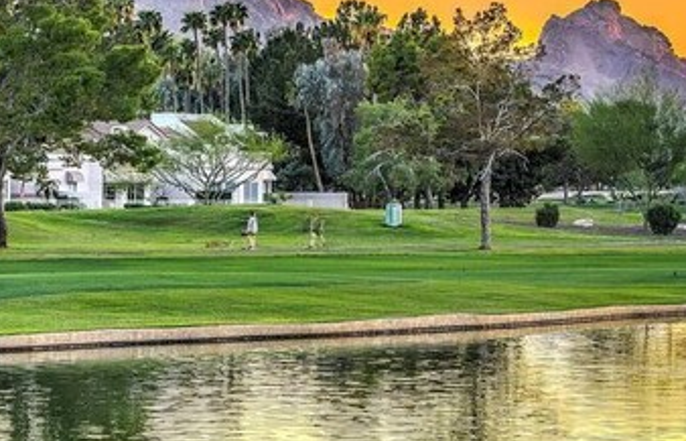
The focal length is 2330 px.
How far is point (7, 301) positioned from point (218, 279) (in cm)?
1020

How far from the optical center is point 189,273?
178ft

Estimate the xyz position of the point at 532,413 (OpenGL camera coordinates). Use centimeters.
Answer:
(199, -202, -2452)

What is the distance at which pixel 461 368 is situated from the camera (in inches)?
1206

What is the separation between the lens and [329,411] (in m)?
24.5

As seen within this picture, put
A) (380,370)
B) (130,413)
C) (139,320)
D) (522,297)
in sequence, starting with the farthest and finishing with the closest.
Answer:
(522,297), (139,320), (380,370), (130,413)

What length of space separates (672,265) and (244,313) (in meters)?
27.7

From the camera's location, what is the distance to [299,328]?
3686 cm

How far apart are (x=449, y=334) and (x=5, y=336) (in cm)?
796

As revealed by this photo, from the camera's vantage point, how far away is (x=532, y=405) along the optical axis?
2536cm

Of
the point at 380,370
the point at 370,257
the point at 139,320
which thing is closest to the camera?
the point at 380,370

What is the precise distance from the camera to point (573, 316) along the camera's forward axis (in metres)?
41.9

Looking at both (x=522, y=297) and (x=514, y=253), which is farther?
(x=514, y=253)

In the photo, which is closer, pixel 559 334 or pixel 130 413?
pixel 130 413

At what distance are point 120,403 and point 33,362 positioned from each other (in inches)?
242

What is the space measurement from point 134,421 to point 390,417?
8.78ft

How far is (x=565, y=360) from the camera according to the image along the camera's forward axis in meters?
32.3

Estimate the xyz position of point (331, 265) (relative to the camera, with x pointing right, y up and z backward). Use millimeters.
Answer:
(-300, -1200, -62622)

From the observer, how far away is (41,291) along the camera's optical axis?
43894 mm

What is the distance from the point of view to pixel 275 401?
84.1 ft

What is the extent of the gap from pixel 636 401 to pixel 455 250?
2065 inches

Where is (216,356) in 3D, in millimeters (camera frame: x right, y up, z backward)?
(-1782, -1911, -32690)
